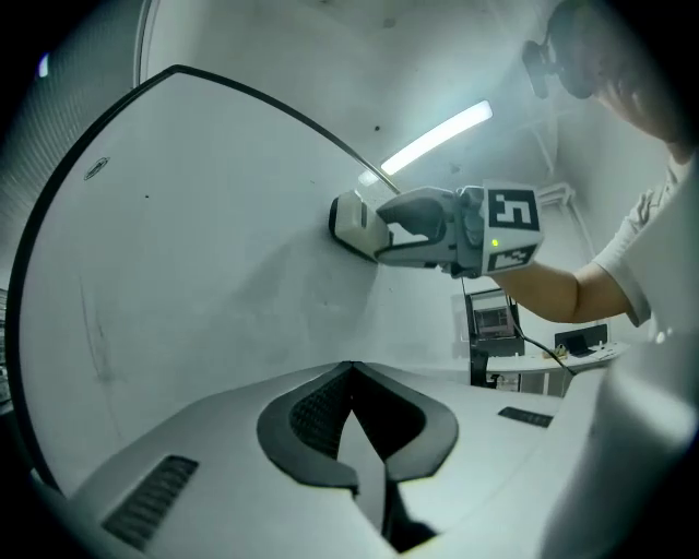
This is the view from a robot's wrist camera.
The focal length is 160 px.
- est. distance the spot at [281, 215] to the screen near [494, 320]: 124 inches
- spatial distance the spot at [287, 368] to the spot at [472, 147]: 84 inches
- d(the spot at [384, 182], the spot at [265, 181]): 11 inches
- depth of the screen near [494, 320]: 82 inches
